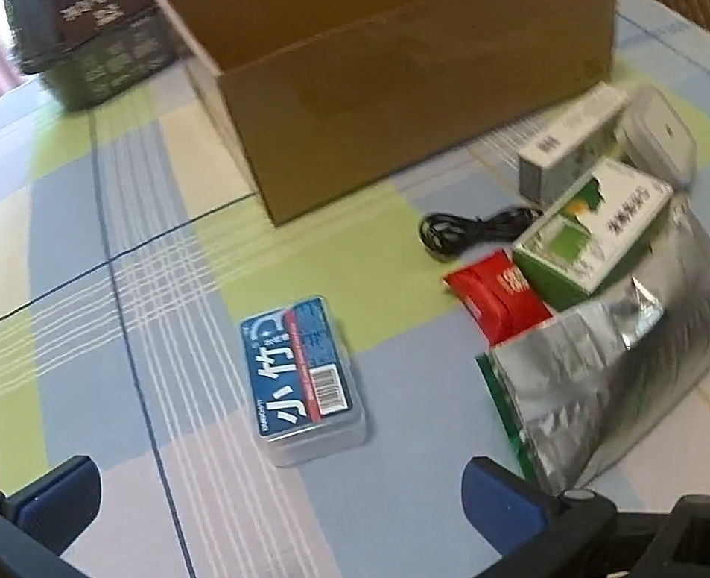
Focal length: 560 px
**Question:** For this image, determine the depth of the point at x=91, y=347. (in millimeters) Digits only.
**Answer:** 354

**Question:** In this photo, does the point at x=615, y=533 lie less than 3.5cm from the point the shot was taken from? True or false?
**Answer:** False

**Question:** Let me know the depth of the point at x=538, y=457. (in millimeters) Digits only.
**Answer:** 245

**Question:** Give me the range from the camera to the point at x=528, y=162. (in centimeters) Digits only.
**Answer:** 35.0

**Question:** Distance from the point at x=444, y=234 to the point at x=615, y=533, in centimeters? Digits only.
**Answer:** 28.0

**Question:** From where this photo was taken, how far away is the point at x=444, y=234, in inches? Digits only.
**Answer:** 13.9

